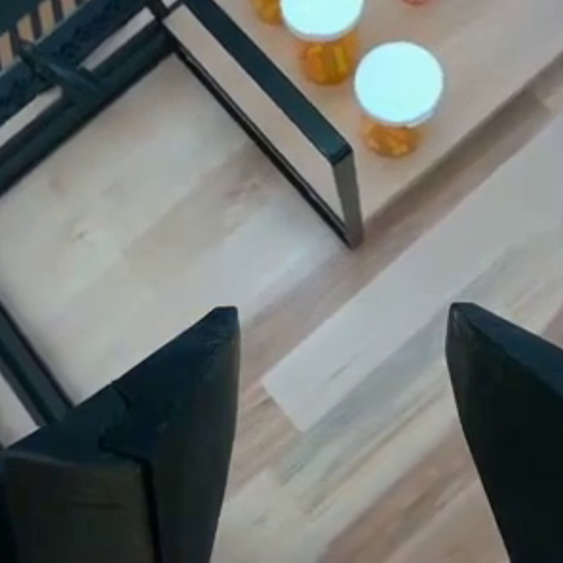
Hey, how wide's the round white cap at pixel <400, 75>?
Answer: The round white cap at pixel <400, 75>: about 0.046 m.
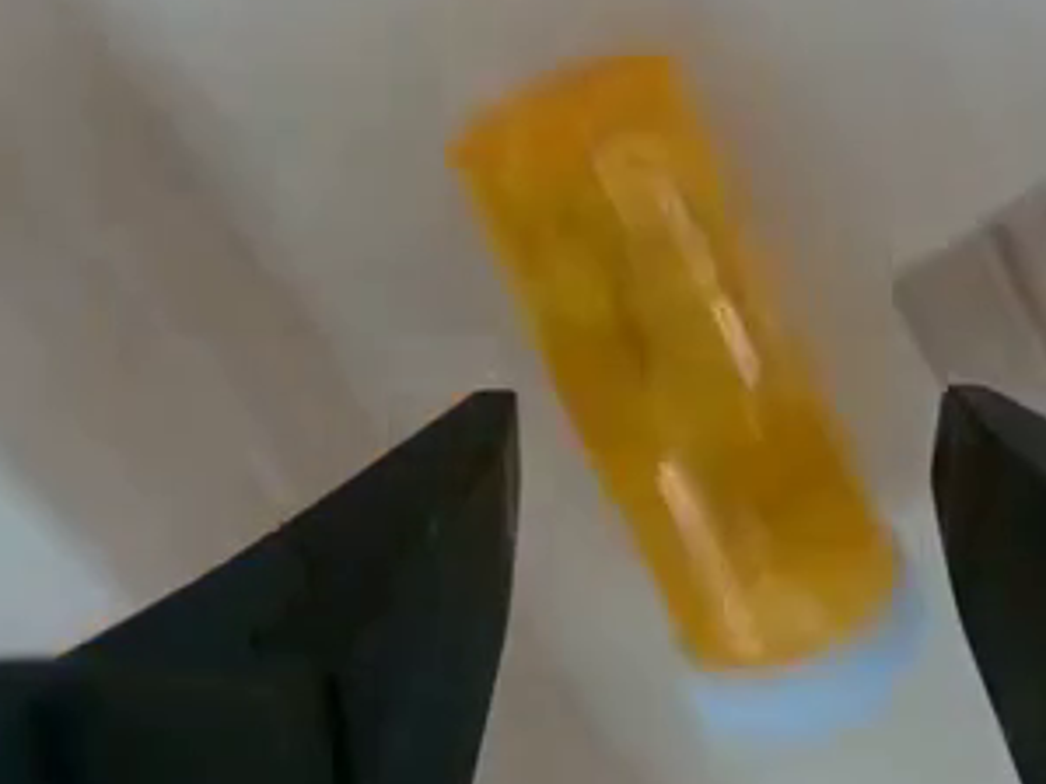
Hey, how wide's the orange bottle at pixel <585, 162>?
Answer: The orange bottle at pixel <585, 162>: about 0.024 m.
